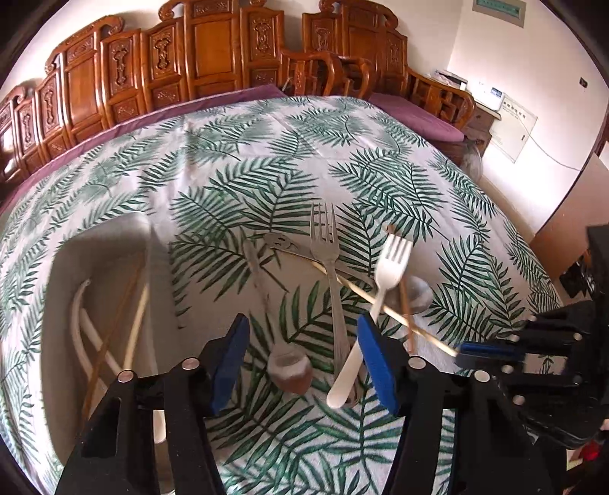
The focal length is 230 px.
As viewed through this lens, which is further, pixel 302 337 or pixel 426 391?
pixel 302 337

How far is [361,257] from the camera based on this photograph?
22.1 cm

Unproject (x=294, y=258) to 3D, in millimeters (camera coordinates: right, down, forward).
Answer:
(-9, -1, 213)

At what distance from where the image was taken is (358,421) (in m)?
0.135

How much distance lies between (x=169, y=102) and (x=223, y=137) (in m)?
0.862

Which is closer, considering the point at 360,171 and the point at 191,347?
the point at 191,347

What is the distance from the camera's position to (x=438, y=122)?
34.20 inches

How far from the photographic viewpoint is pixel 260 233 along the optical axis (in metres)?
0.228

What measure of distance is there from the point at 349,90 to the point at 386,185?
25.97 inches

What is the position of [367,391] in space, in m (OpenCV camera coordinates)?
(0.047, 0.098, 0.150)

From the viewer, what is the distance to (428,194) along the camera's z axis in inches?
11.79

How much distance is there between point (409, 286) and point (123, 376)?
8.71 inches

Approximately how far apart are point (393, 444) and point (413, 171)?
0.366m

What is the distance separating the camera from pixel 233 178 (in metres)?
0.277

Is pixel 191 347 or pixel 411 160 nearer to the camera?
pixel 191 347

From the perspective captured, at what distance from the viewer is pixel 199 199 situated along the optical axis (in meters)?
0.249

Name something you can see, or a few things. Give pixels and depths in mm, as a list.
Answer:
- white plastic fork (392, 259): 178 mm
- metal fork (324, 248): 224 mm
- white tray (103, 244): 161 mm
- leaf-print tablecloth (236, 160): 302 mm
- metal spoon (287, 371): 145 mm

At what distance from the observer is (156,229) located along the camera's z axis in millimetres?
219
